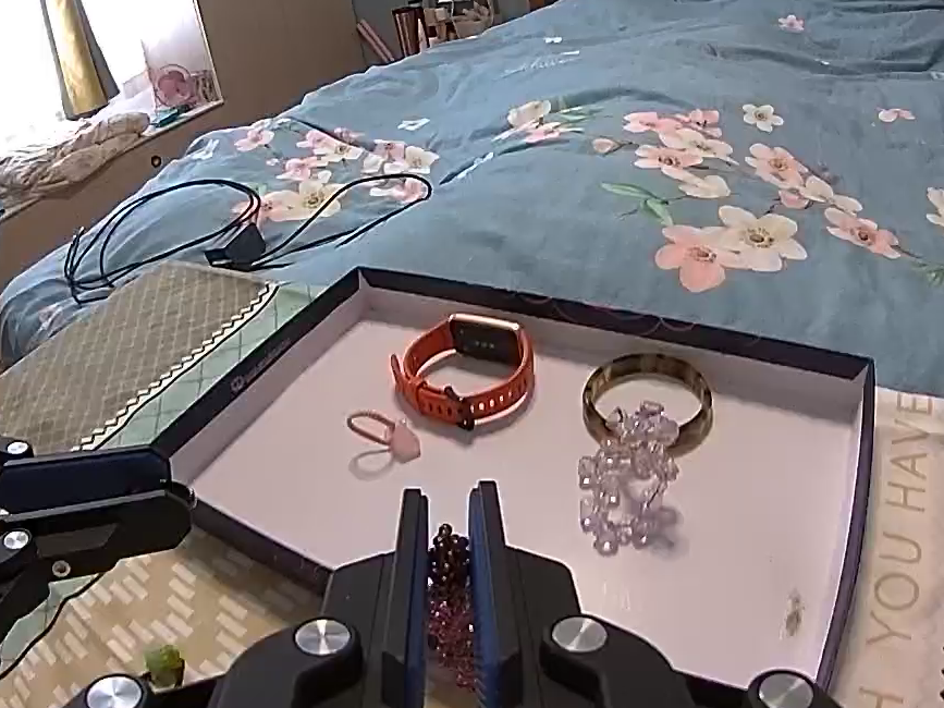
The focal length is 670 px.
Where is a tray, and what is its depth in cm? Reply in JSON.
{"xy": [750, 586], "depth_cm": 22.1}
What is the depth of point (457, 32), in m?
2.35
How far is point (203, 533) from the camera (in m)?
0.29
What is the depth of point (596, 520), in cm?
26.3
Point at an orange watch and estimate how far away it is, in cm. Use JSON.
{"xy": [495, 340], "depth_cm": 34.7}
